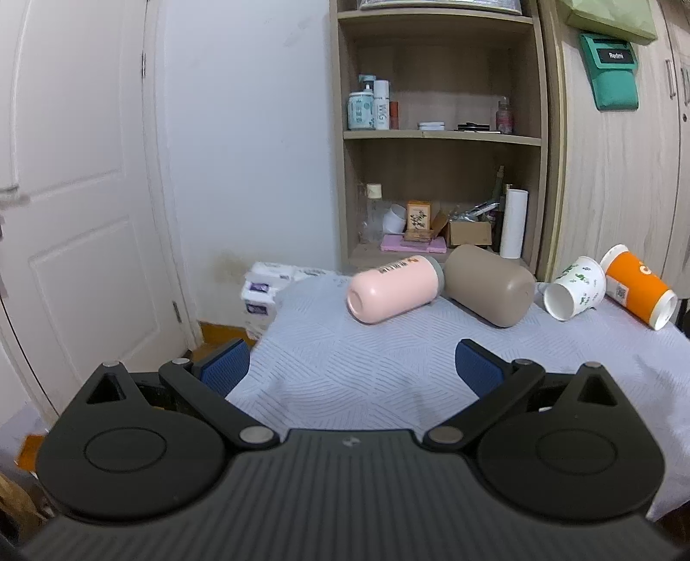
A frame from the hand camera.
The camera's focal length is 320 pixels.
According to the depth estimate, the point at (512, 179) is 82.1 cm from the camera.
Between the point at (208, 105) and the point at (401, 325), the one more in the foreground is the point at (401, 325).
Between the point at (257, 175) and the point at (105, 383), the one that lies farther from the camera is the point at (257, 175).
